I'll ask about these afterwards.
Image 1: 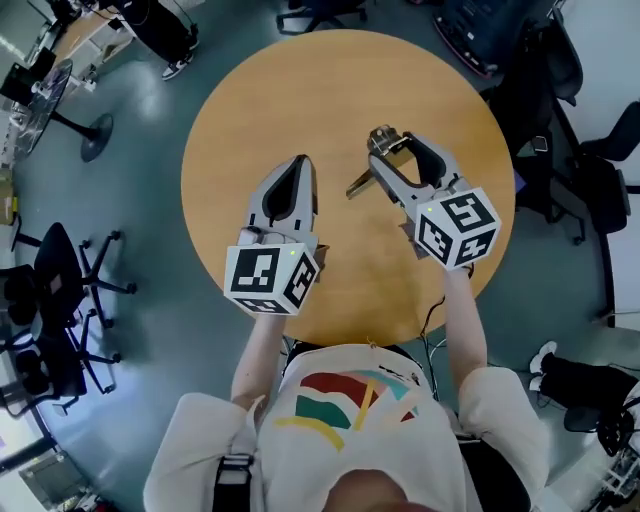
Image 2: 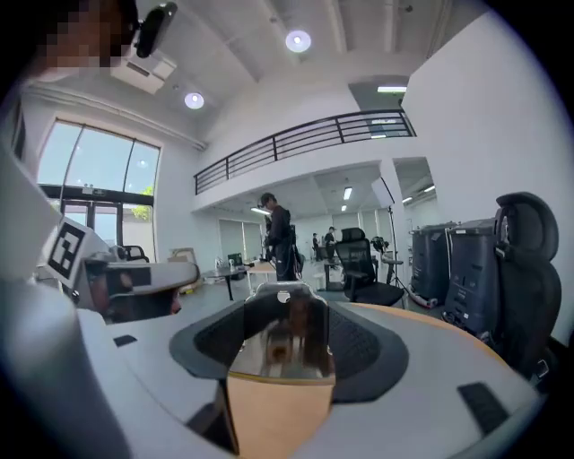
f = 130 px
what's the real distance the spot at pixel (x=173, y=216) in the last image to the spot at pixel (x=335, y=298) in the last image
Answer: Approximately 464 cm.
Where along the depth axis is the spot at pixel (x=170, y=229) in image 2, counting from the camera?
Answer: Approximately 322 cm.
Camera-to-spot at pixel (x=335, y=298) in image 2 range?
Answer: Approximately 223 cm.
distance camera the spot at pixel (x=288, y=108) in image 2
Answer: Approximately 283 cm.
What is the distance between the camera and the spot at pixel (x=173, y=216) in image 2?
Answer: Approximately 332 cm.
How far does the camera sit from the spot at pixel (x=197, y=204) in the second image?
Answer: Approximately 381 cm.
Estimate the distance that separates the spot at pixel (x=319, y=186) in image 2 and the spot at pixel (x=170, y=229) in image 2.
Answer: Approximately 448 cm.
